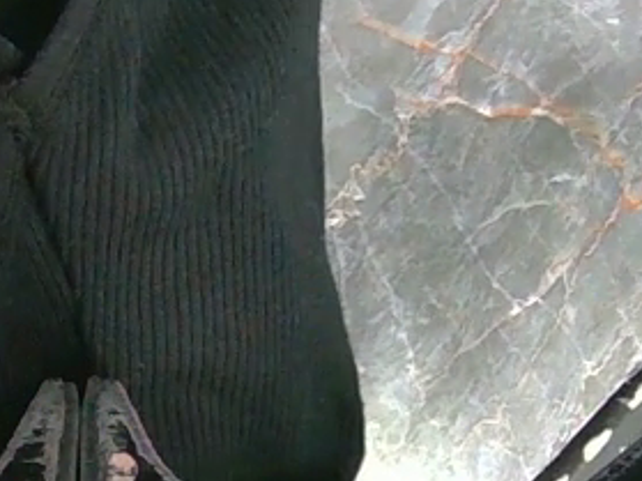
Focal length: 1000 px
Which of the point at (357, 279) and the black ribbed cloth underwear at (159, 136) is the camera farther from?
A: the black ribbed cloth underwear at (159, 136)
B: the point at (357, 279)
B: the point at (357, 279)
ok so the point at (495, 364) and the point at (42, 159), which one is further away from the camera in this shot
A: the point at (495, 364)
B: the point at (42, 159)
A: the point at (495, 364)
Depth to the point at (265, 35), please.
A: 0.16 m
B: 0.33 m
A: 0.16 m
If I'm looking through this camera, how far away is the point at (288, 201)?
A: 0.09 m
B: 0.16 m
B: 0.16 m
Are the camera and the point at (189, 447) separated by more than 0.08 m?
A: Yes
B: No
A: Yes
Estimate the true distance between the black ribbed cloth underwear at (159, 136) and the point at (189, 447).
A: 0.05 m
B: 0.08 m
A: 0.05 m
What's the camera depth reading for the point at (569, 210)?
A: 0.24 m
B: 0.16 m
A: 0.24 m
